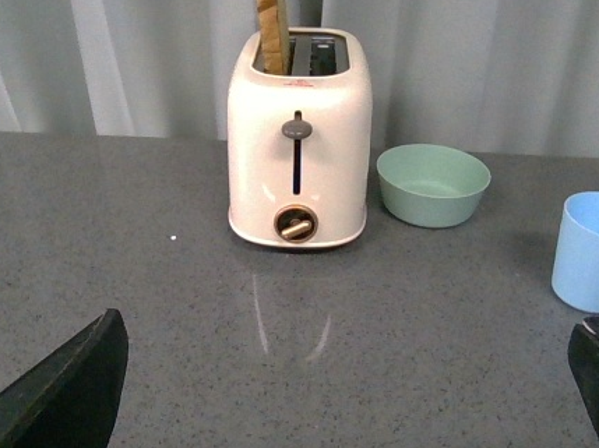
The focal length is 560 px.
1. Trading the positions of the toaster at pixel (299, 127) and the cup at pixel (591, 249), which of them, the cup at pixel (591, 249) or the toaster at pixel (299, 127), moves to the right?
the toaster
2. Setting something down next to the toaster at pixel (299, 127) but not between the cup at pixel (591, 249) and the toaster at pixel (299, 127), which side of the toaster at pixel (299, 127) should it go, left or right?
left
